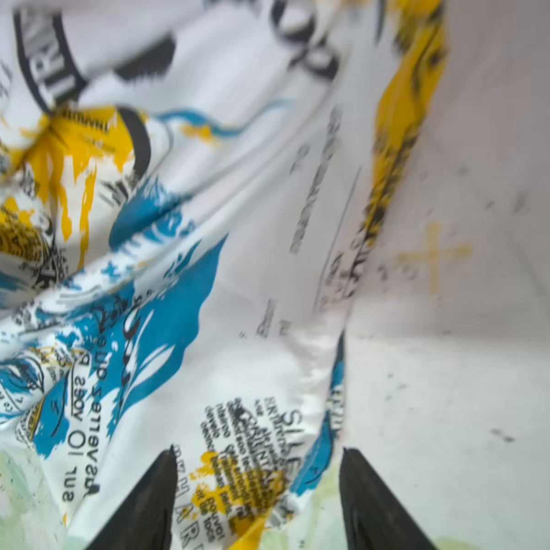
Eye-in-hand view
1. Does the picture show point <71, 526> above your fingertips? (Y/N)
N.
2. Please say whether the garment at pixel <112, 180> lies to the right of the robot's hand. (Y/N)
N.
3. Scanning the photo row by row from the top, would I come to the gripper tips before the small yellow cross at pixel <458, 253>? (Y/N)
N.
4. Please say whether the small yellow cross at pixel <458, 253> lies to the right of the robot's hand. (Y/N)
Y.
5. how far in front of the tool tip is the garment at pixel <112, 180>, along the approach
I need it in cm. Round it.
Approximately 9 cm.
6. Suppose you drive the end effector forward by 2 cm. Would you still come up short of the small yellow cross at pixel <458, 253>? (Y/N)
Y.
